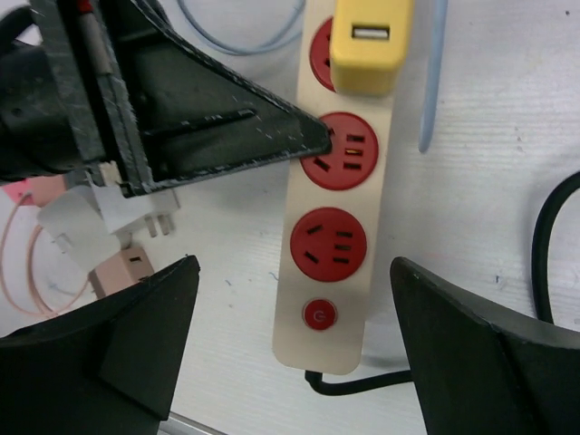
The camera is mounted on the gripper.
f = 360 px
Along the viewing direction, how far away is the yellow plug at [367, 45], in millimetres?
119 mm.
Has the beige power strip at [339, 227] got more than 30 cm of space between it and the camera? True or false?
False.
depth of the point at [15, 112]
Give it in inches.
5.6 in.
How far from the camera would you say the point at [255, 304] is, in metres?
0.262 m.
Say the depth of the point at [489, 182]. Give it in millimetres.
193 mm.
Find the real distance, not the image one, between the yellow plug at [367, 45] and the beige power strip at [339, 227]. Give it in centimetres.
7.5 cm.
